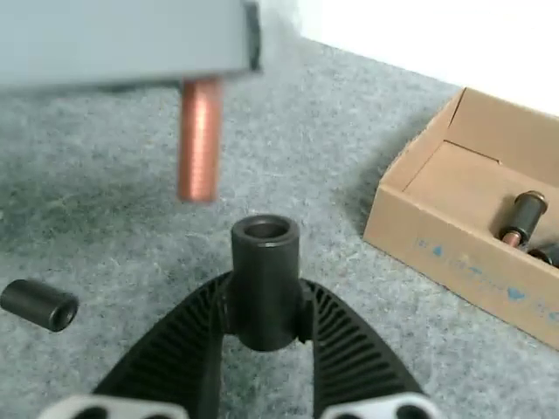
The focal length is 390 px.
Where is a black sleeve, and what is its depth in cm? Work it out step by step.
Location: (265, 276)
Opposite edges: (263, 351), (268, 214)
Apparent size = √((268 - 263)² + (351 - 214)²) = 137 px
Actual size ≈ 3.9 cm
Depth = focal length · actual size / apparent size = 390 · 3.9 / 137 = 11.1 cm
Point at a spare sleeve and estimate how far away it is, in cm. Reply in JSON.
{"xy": [39, 304], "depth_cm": 19.9}
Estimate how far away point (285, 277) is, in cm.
10.5
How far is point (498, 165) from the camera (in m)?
0.33
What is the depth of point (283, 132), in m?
0.35
